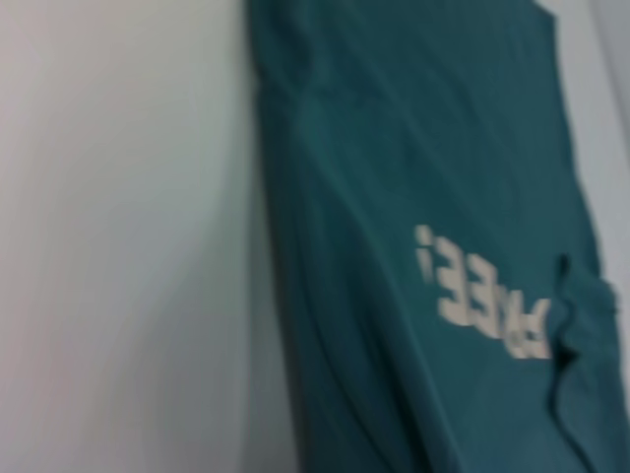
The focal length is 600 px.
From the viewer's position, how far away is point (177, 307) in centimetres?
20.4

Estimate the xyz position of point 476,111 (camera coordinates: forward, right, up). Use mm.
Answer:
(480, 134, 103)

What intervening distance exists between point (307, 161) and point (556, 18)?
0.68 metres

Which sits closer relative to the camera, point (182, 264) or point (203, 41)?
point (182, 264)

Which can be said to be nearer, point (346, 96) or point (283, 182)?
point (283, 182)

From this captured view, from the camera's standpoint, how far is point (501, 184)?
0.47 m

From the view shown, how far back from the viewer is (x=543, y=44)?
0.70 metres

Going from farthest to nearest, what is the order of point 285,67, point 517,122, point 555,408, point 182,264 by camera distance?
1. point 517,122
2. point 555,408
3. point 285,67
4. point 182,264

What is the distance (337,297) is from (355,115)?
120mm

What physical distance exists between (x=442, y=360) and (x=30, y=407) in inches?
8.58

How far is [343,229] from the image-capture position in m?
0.28

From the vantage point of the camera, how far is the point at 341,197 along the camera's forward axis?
29.1 cm

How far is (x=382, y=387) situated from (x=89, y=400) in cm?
12.6

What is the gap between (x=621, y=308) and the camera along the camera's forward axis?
2.098 feet

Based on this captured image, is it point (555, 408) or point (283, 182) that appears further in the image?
point (555, 408)

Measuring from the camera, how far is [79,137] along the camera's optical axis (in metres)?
0.20

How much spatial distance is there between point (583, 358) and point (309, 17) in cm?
35.1

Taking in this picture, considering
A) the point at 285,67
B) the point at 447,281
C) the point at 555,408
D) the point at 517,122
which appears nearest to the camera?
the point at 285,67

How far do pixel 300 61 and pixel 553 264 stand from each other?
31.7 centimetres

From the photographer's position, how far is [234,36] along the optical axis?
0.27 m

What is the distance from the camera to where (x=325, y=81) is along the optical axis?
314 millimetres

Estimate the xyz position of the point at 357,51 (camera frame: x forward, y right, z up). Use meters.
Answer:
(0.355, 0.029, 0.111)

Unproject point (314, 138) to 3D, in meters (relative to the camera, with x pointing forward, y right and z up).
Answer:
(0.289, 0.003, 0.049)
